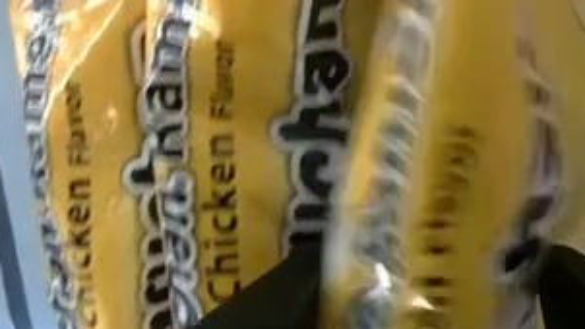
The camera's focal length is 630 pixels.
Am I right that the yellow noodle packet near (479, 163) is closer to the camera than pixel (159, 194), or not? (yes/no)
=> yes
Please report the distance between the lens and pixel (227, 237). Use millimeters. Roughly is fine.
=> 107
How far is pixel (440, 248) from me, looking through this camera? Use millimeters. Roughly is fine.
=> 83
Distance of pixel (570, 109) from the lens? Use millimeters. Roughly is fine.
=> 89
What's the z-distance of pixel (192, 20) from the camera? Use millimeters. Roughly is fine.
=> 100
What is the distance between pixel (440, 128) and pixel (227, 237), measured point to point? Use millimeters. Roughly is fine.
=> 44
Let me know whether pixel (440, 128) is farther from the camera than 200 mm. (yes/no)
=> no
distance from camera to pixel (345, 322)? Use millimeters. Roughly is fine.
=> 89
